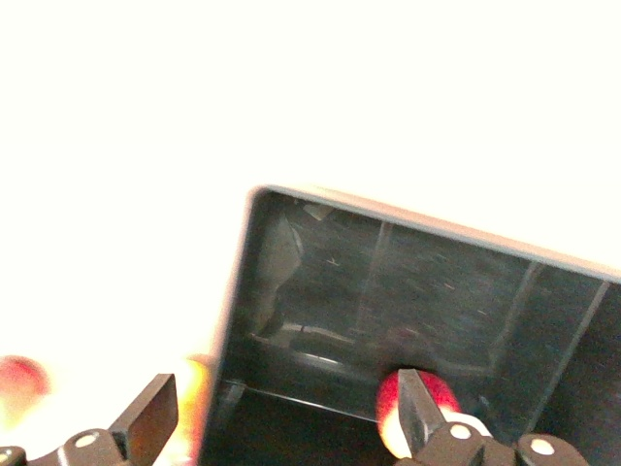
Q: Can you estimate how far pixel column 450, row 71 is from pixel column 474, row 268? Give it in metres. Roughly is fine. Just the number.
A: 0.17
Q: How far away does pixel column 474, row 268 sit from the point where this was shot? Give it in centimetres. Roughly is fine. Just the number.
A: 33
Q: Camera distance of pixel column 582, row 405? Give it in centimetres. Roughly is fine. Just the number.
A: 32
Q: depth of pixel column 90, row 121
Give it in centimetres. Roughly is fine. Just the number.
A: 33
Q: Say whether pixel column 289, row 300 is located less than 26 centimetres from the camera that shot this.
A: Nope
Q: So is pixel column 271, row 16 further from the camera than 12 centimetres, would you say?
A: Yep
